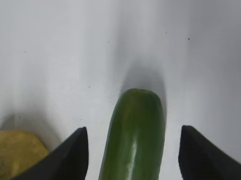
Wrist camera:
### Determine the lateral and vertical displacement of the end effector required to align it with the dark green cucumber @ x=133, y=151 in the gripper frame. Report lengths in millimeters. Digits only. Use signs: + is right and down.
(+1, +25)

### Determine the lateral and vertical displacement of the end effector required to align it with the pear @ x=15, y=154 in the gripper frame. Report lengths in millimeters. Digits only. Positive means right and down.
(-86, +32)

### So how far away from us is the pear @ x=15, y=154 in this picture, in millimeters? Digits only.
158

